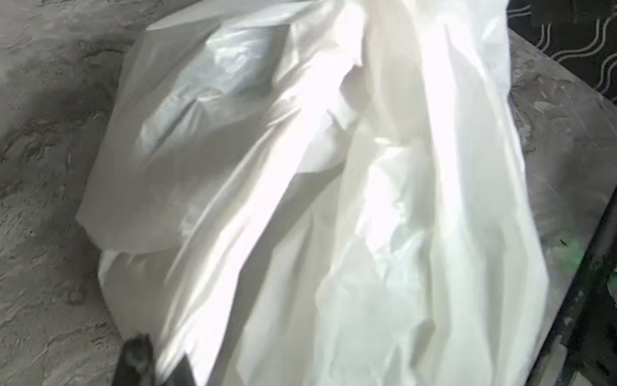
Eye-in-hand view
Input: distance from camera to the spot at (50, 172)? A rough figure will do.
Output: 329 mm
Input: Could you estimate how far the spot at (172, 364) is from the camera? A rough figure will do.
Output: 82 mm
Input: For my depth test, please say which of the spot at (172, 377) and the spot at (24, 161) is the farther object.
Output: the spot at (24, 161)
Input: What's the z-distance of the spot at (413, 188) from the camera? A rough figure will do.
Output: 158 mm
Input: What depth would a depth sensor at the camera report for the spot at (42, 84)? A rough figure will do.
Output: 356 mm
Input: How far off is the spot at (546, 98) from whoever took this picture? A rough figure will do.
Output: 661 mm
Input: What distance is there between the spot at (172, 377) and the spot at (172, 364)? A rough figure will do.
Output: 3 mm
